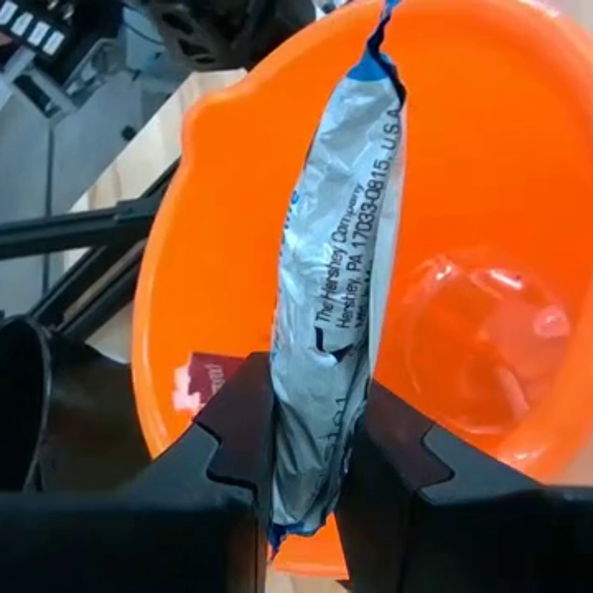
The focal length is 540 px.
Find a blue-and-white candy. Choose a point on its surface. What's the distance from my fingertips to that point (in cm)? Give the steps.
Where the fingertips would meet: pixel (310, 386), depth: about 10.9 cm
Blue-and-white candy: pixel (338, 272), depth: about 7.5 cm
Forward = object depth - fingertip depth = 7.5 - 10.9 = -3.4 cm
Right of the fingertips: about 0.1 cm
Down from the fingertips: about -2.2 cm
Straight-line distance = sqrt(forward^2 + right^2 + down^2) = sqrt((-3.4)^2 + 0.1^2 + (-2.2)^2) = 4.1 cm
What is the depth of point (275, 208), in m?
0.224
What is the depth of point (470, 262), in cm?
24.7
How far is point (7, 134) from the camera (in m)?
4.158
